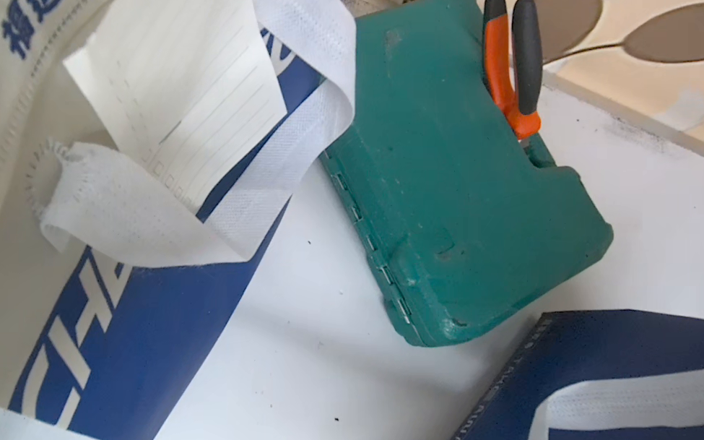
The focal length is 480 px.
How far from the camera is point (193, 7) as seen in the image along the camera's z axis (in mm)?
119

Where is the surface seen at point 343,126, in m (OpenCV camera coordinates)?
(-0.006, -0.043, 0.245)

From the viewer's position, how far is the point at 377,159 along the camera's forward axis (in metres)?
0.364

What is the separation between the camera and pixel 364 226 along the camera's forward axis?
37.1 centimetres

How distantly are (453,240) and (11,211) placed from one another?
0.309 metres

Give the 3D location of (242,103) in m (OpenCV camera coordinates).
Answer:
(-0.044, -0.044, 0.191)

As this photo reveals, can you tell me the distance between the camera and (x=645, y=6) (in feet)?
1.701

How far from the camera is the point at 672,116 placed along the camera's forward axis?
2.091 ft

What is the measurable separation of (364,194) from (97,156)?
260mm

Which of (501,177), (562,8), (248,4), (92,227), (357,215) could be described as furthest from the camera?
(562,8)

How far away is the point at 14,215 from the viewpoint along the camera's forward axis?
101mm

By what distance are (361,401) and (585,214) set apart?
0.738 ft

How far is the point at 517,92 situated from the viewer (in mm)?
420

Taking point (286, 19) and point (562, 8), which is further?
point (562, 8)

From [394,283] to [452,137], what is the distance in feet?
0.377

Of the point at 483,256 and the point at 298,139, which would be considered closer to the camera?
the point at 298,139

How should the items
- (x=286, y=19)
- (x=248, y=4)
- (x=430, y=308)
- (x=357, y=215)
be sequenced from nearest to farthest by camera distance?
(x=248, y=4)
(x=286, y=19)
(x=430, y=308)
(x=357, y=215)

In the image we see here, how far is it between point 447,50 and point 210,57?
300mm

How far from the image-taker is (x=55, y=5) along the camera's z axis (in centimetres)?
9.9

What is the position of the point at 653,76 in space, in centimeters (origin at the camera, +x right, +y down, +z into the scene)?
(29.1, -13.6, 59.0)

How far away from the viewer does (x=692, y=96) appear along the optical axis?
2.004 feet

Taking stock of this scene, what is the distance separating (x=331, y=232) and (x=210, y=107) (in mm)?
224

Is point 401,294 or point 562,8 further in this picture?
point 562,8
